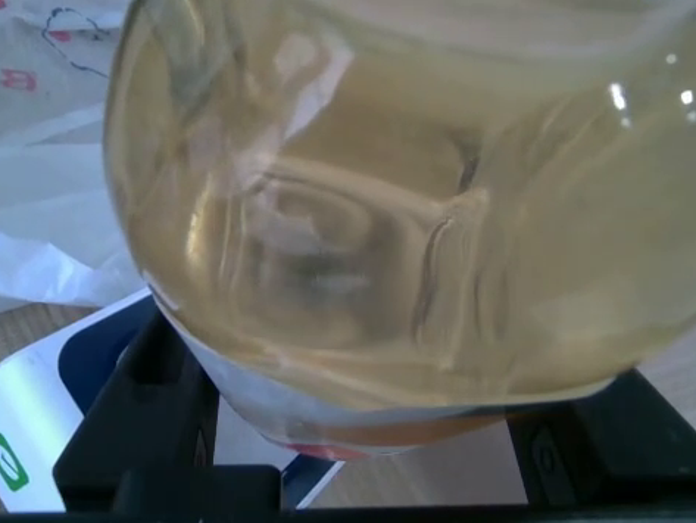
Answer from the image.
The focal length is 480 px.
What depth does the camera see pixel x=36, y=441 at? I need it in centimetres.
12.7 centimetres, roughly.
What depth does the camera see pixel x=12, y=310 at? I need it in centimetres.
17.2 centimetres, roughly.
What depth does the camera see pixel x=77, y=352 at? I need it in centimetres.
13.8 centimetres, roughly.
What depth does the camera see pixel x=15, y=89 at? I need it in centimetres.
22.2 centimetres, roughly.
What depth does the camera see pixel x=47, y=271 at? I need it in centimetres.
14.9 centimetres, roughly.
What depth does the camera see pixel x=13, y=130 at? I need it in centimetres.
21.3 centimetres, roughly.
